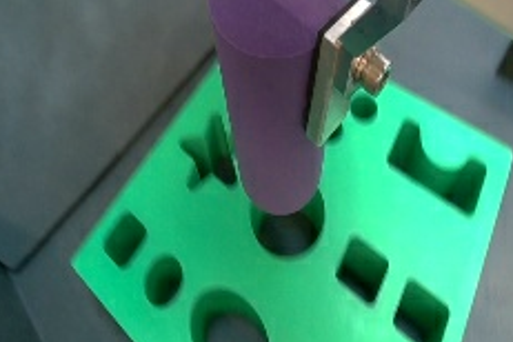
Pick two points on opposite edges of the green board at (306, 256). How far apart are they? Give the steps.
Actual span ~ 25.1 cm
Opposite edges: (113, 201), (472, 303)
Apparent span = sqrt((472 - 113)**2 + (303 - 201)**2) = 373 px
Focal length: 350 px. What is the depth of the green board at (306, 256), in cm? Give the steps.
Distance = focal length * actual span / apparent span = 350 * 25.1 / 373 = 23.6 cm
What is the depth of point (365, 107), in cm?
29.5
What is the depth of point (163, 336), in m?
0.22
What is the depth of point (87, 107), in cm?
32.7
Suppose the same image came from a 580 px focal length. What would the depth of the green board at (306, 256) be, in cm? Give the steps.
Distance = focal length * actual span / apparent span = 580 * 25.1 / 373 = 39.0 cm
